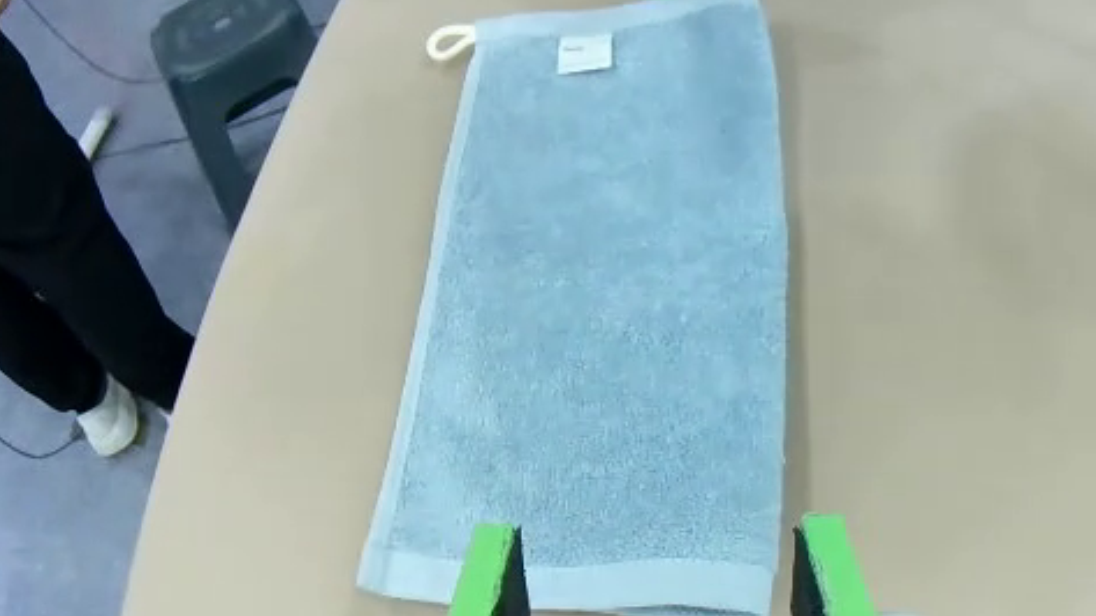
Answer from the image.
[request] Measure the width of the towel from the image. (in mm)
[reply] 174 millimeters.
[request] From the towel at (603, 281), how far is the small white label at (585, 52)? (in mm)
[reply] 166 millimeters.
